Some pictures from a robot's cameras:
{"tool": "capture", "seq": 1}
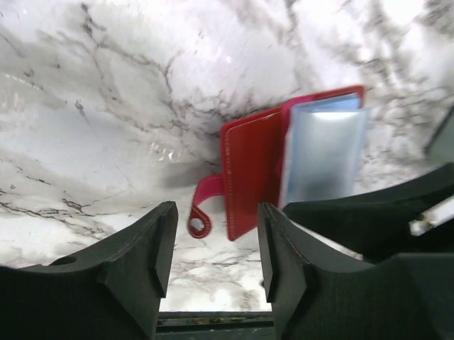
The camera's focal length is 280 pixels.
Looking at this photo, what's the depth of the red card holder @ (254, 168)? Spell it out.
two hundred twenty millimetres
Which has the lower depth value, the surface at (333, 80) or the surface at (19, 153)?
the surface at (19, 153)
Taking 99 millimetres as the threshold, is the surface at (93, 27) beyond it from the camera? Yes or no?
yes
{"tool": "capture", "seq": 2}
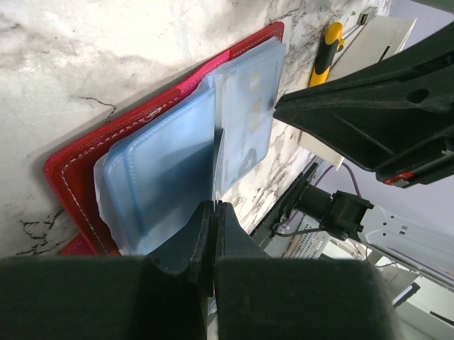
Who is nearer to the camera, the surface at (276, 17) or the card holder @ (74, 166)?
the card holder @ (74, 166)
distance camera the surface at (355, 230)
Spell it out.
five hundred millimetres
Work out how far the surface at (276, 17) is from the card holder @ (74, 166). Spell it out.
one hundred forty-six millimetres
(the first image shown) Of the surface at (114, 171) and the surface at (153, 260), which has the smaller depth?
the surface at (153, 260)
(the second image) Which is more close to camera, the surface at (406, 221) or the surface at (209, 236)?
the surface at (209, 236)
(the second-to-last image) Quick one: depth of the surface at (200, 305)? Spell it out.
three hundred millimetres
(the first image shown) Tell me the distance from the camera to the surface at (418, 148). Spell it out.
three hundred forty-four millimetres
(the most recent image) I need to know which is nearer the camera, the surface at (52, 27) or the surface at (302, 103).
the surface at (52, 27)
